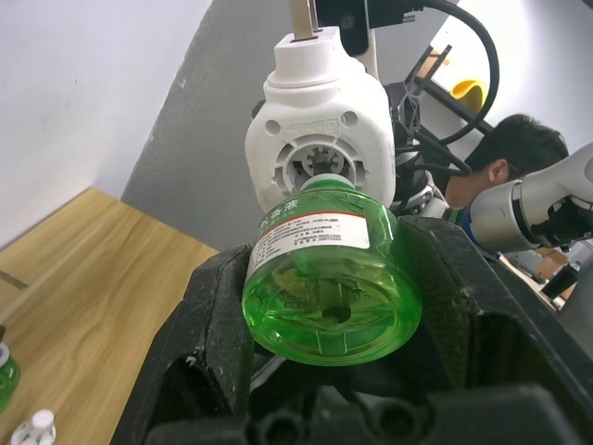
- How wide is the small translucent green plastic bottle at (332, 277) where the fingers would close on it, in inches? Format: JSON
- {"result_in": 1.4}
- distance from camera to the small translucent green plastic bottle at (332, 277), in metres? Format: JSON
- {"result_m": 0.081}
